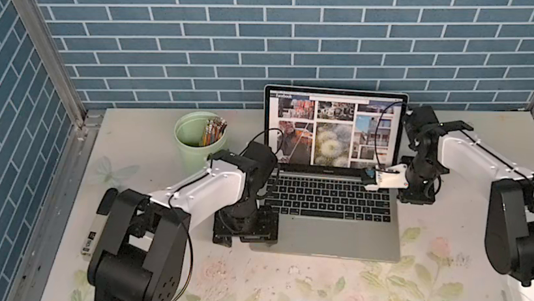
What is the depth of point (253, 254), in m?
0.98
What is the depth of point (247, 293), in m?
0.93
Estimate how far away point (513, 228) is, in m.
0.62
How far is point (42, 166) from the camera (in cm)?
111.8
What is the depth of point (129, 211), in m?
0.56
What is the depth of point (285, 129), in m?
1.05
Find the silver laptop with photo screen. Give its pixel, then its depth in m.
(323, 143), 1.064 m
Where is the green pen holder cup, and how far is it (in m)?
(197, 135), 1.044 m
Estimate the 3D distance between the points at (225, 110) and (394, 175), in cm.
49.4
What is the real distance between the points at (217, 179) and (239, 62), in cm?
52.9
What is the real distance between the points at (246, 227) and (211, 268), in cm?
15.3
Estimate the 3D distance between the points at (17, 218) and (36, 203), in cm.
9.3
